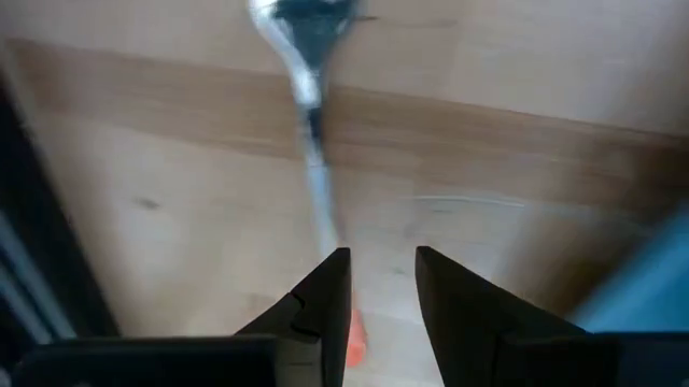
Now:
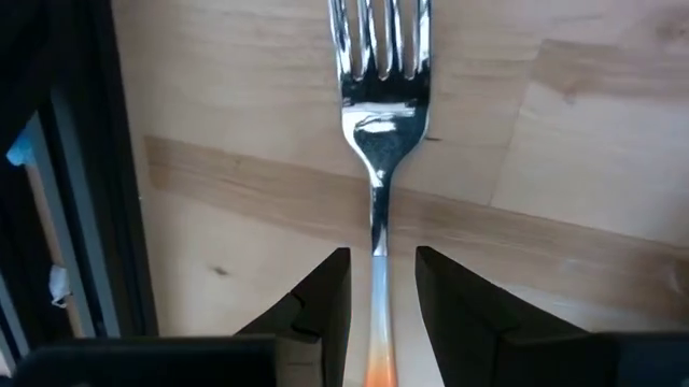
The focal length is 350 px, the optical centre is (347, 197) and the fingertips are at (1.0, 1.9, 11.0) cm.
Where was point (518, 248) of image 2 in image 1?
[466, 146]
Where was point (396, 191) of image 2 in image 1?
[329, 91]
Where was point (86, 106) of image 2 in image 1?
out of view
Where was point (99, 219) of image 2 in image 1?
out of view
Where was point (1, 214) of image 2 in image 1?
out of view
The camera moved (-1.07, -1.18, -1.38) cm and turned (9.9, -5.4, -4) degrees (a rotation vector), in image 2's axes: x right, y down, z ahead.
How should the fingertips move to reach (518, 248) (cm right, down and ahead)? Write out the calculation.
In image 1: (466, 146)
Lens distortion: small
With the camera's turn undone = (466, 146) rotated by (-9.9, 5.4, 4) degrees = (504, 216)
Parallax in y = 216 − 248 = -32 px
Pixels from centre = 216 − 197 = 19 px
Depth = (focal length × move down − pixels from centre × move ahead) / parallax = (350 × (-1.18) − 19 × (-1.38)) / (-32) = (-413 − (-26.22)) / (-32) = -386.78 / (-32) = 12.1 cm
Right of the camera = (x − centre x) × depth / focal length = (518 − 347) × 12.1 / 350 = 5.9 cm
Down from the camera = (y − centre y) × depth / focal length = (248 − 197) × 12.1 / 350 = 1.8 cm
Offset = (right, down, depth) − fingertips = (5.9, 1.8, 12.1) − (1.0, 1.9, 11.0) = (4.9, -0.1, 1.1) cm
Between the fingers? maybe
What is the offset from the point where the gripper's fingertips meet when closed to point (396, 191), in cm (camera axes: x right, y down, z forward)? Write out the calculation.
In image 1: (329, 91)
Lens distortion: small
With the camera's turn undone = (329, 91) rotated by (-9.9, 5.4, 4) degrees = (367, 154)
Parallax in y = 154 − 191 = -37 px
Pixels from centre = 154 − 197 = -43 px
Depth = (focal length × move down − pixels from centre × move ahead) / parallax = (350 × (-1.18) − (-43) × (-1.38)) / (-37) = (-413 − 59.34) / (-37) = -472.34 / (-37) = 12.8 cm
Right of the camera = (x − centre x) × depth / focal length = (396 − 347) × 12.8 / 350 = 1.8 cm
Down from the camera = (y − centre y) × depth / focal length = (191 − 197) × 12.8 / 350 = -0.2 cm
Offset = (right, down, depth) − fingertips = (1.8, -0.2, 12.8) − (1.0, 1.9, 11.0) = (0.8, -2.1, 1.8) cm
Between the fingers? no
